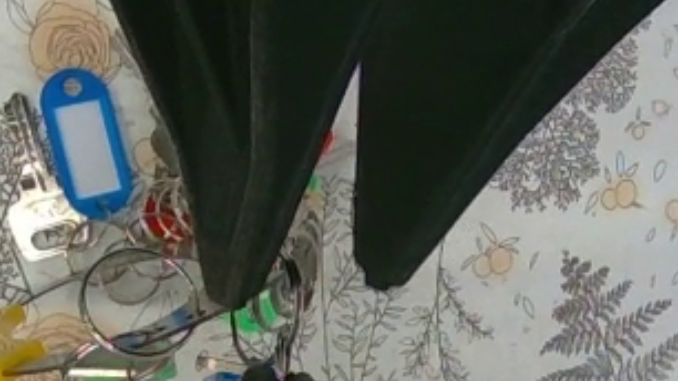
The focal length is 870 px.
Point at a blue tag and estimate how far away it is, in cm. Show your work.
Position in the image: (78, 107)
Edge pixels: (67, 69), (105, 215)
Size in pixels = √((105 − 67)² + (215 − 69)²) = 151 px
Physical size ≈ 4.8 cm
Distance = focal length × physical size ÷ size in pixels = 870 × 4.8 ÷ 151 = 27.7 cm
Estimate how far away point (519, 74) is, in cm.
12.6
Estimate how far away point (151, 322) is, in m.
0.29
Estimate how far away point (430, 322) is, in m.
0.32
